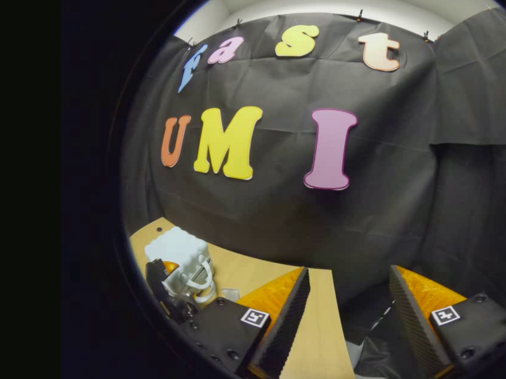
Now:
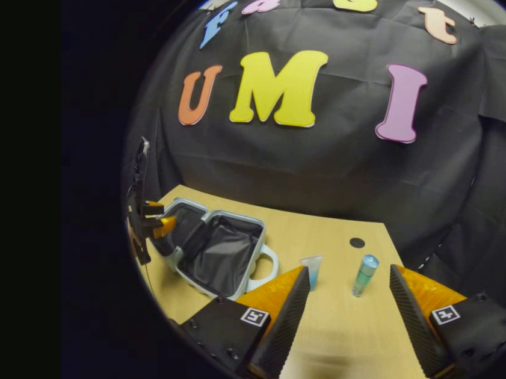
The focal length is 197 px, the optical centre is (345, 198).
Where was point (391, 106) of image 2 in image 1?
[318, 155]
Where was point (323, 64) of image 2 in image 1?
[259, 119]
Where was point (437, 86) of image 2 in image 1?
[371, 123]
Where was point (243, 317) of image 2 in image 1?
on the gripper
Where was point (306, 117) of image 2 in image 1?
[245, 170]
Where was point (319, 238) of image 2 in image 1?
[258, 284]
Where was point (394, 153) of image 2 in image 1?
[329, 200]
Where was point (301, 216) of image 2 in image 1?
[248, 262]
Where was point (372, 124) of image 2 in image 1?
[301, 174]
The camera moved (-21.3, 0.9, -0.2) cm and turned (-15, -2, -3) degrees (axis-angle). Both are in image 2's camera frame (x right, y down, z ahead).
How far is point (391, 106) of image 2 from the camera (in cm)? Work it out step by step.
In image 1: (318, 155)
Lens distortion: too large to triangulate
Estimated depth ≈ 62.5 cm
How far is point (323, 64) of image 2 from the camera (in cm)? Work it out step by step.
In image 1: (259, 119)
Lens distortion: too large to triangulate
Estimated depth ≈ 55.3 cm
